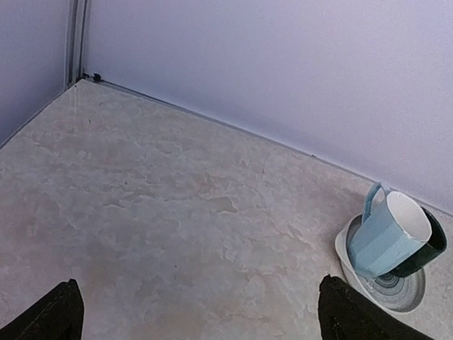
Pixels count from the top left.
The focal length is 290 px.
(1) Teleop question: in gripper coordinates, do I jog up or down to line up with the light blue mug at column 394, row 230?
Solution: In the gripper's frame, the vertical direction toward the light blue mug at column 394, row 230 is down.
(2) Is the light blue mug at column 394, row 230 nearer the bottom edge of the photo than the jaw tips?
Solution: No.
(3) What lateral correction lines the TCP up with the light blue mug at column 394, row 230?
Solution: Maybe 23.1 centimeters to the right.
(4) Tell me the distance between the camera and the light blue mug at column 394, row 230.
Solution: The camera is 27.2 centimeters from the light blue mug at column 394, row 230.
